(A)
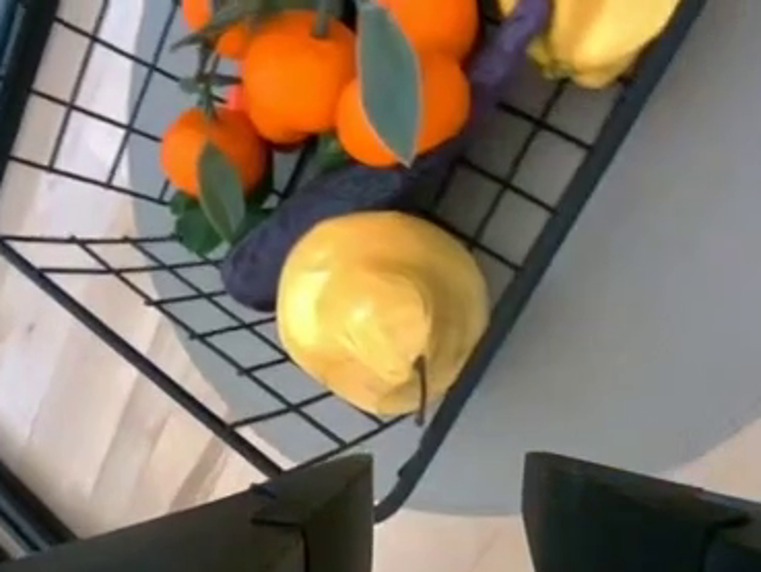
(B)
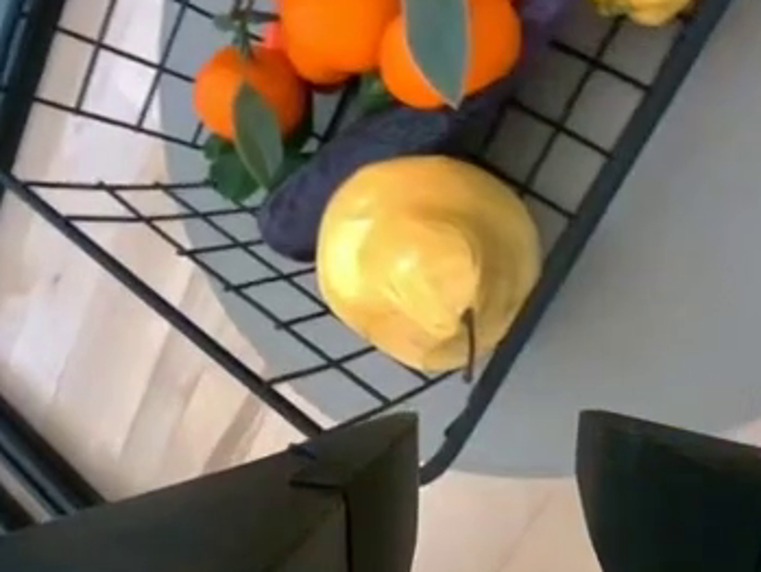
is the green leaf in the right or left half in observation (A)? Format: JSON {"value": "left"}
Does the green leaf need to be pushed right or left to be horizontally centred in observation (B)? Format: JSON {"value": "right"}
